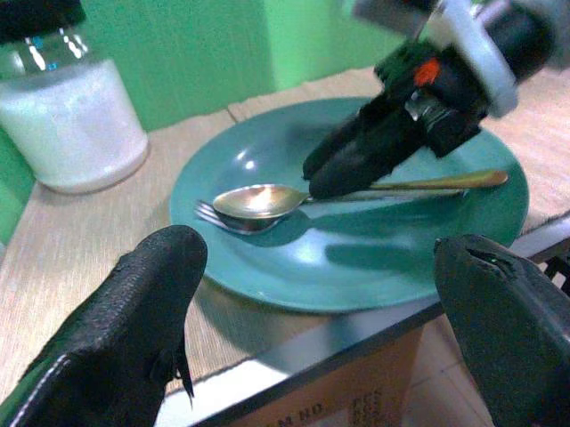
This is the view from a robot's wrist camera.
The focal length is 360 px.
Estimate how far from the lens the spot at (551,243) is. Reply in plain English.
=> The distance between the lens and the spot at (551,243) is 0.218 m.
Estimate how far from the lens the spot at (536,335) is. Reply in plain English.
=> The distance between the lens and the spot at (536,335) is 0.061 m.
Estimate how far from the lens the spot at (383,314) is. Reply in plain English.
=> The distance between the lens and the spot at (383,314) is 0.194 m.
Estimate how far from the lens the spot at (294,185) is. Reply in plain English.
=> The distance between the lens and the spot at (294,185) is 0.287 m.
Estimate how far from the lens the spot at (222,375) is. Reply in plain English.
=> The distance between the lens and the spot at (222,375) is 0.185 m.
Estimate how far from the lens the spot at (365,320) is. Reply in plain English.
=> The distance between the lens and the spot at (365,320) is 0.193 m.
